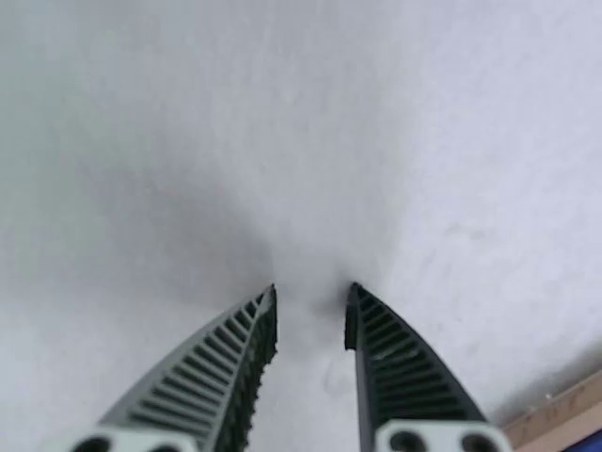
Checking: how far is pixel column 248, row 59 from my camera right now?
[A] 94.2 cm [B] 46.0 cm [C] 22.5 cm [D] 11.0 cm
[D]
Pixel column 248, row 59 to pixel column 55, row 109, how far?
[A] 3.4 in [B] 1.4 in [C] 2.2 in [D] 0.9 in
[C]
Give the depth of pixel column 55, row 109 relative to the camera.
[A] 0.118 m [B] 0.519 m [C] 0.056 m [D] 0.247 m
[A]
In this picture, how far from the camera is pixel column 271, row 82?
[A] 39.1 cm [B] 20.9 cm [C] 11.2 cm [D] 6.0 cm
[C]
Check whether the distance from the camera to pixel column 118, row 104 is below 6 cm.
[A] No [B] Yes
[A]
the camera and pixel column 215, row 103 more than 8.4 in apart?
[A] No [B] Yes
[A]
